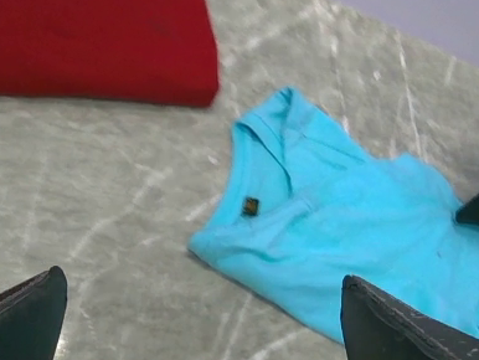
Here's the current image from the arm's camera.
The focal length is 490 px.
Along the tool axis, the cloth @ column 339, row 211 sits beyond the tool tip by 8.9 inches.
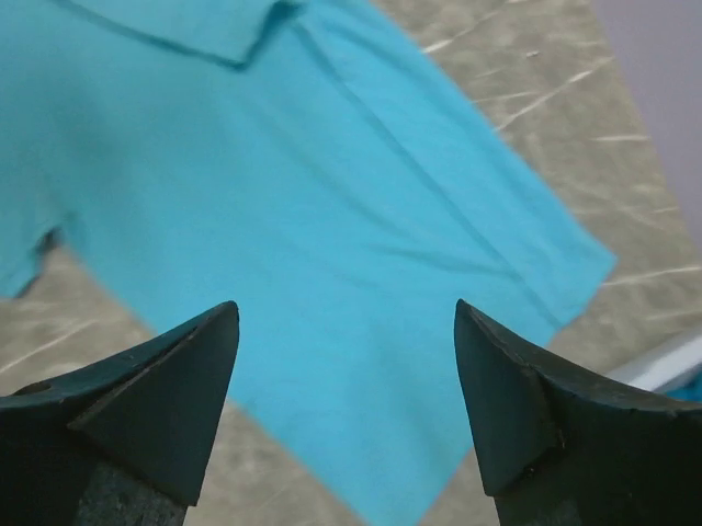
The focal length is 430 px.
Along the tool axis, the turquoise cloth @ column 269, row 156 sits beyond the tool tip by 9.0 inches.
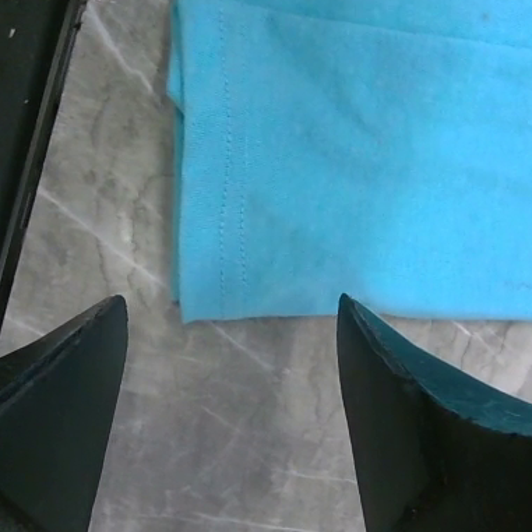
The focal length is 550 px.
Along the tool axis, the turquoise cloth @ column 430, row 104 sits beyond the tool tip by 2.3 inches.
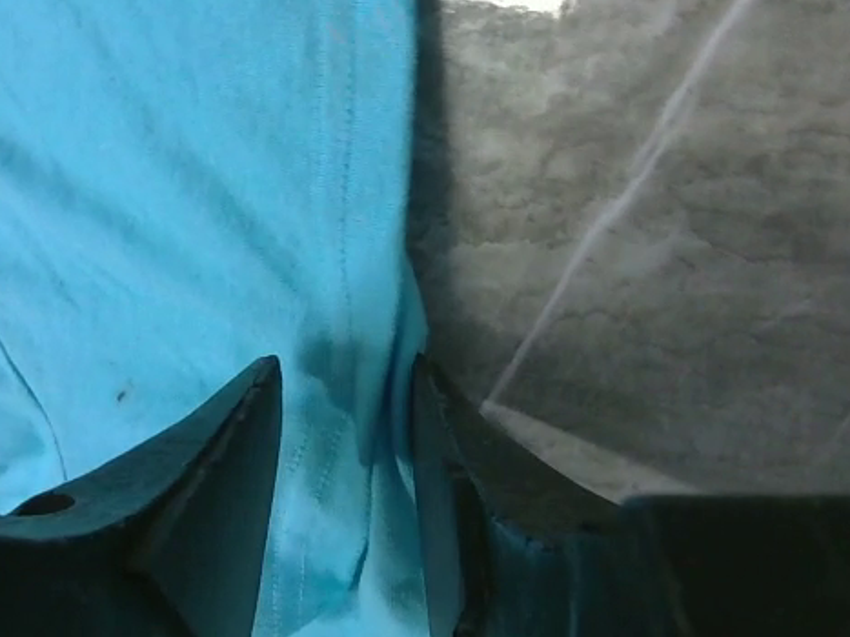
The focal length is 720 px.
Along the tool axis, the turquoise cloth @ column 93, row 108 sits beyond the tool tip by 2.0 inches.
